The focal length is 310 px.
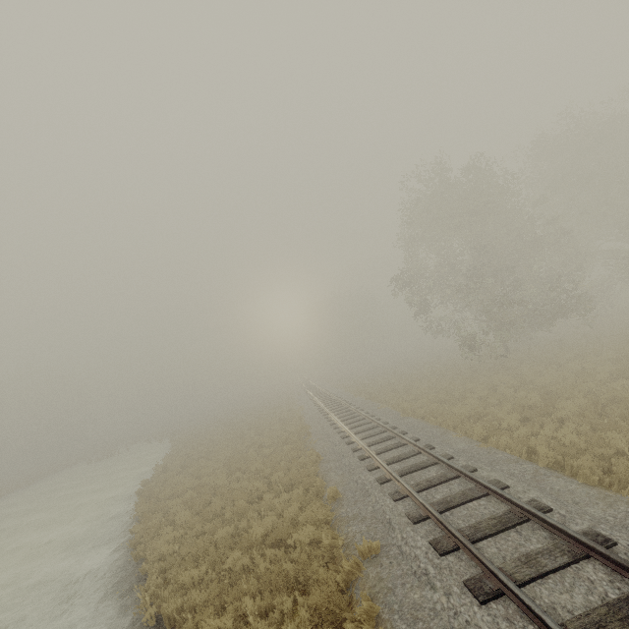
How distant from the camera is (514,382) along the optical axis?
1706 cm

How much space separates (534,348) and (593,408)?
61.1 feet

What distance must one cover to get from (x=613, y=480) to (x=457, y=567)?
4.81 meters

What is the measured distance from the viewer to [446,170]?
25.6 metres

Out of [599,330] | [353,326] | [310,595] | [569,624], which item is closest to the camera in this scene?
[569,624]

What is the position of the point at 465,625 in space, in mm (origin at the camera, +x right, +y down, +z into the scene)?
(2177, 4489, 4539)

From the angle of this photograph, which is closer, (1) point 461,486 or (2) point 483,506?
(2) point 483,506

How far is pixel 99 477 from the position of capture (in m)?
31.0

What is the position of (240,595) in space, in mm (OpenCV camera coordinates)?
(-1668, 6308, 7070)

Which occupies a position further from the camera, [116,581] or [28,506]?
[28,506]

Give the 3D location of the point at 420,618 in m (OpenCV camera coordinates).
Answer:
(1.67, 4.79, 4.96)

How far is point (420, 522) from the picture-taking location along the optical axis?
7.12 metres

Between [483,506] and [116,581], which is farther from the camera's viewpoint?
[116,581]

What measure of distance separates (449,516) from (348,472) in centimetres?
506

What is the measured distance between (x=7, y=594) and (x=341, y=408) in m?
18.1

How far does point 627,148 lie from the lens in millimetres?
26547

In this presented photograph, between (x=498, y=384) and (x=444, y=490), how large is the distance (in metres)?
12.6

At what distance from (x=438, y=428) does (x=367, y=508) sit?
6424 mm

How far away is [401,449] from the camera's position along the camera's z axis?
11.9 metres

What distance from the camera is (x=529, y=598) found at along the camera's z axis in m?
4.36

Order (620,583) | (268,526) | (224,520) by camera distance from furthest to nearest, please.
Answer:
1. (224,520)
2. (268,526)
3. (620,583)
